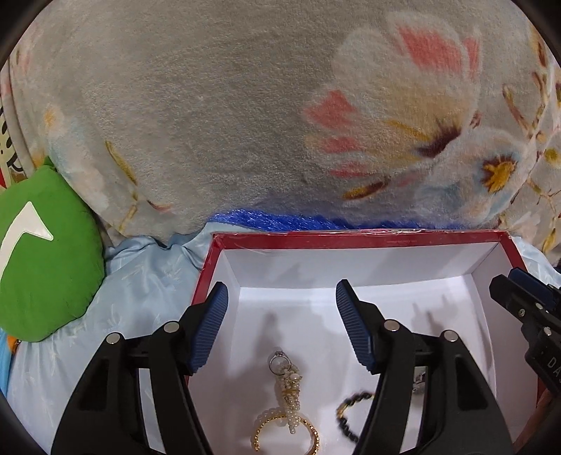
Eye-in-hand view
- What distance is the red-rimmed box at (x=350, y=240) from the camera at?
- Depth: 170 mm.
- What distance separates point (x=428, y=259) from the camera?
- Somewhere near 181 mm.
- Distance from point (x=282, y=43) to the red-rimmed box at (x=350, y=240)?
- My estimate is 167 mm.
- Point (x=381, y=360) and point (x=282, y=43): which of them is farther from the lens?
- Point (x=282, y=43) sits farther back.
- How far into the scene is point (x=174, y=156), counting from the camera?
- I'd say 202 mm.
